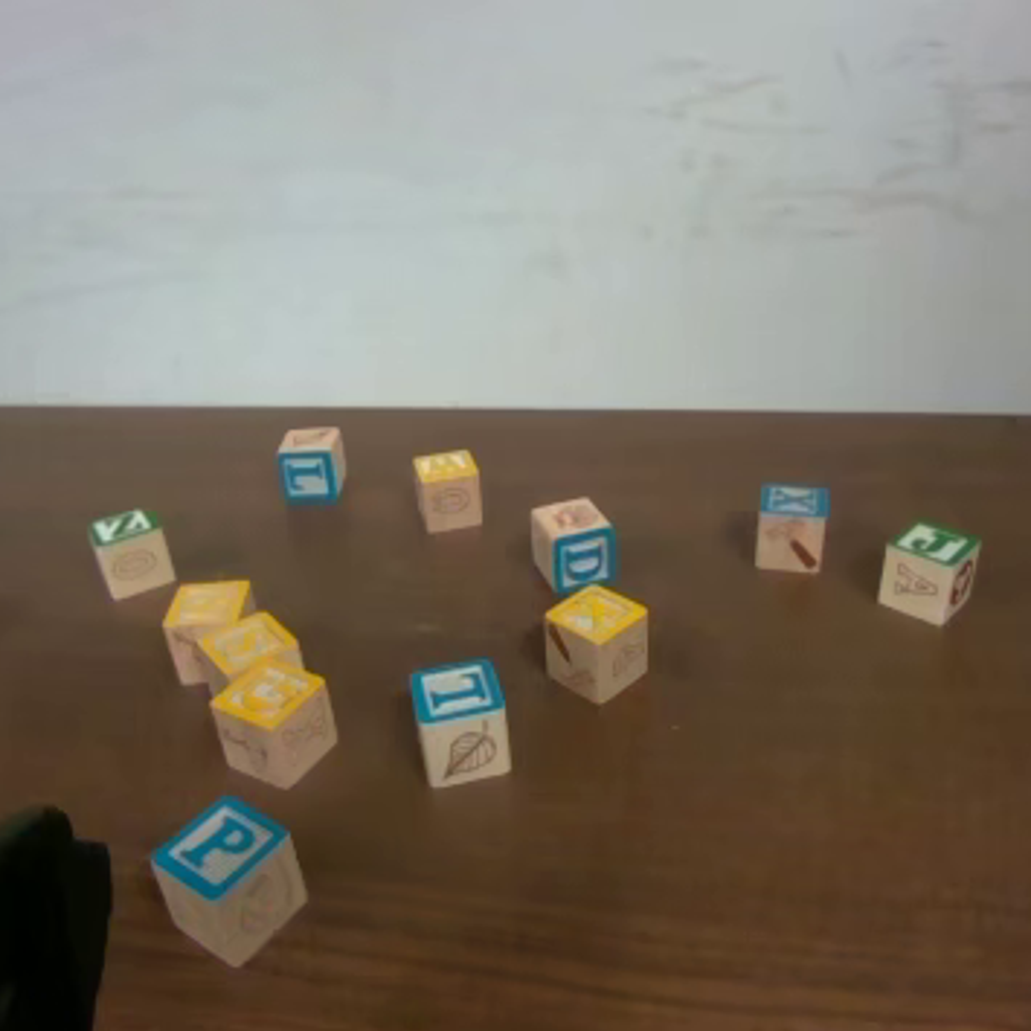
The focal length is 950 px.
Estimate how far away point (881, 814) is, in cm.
31.5
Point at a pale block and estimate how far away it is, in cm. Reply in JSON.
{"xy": [225, 869], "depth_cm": 27.0}
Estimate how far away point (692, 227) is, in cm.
56.2
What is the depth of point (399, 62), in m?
0.537
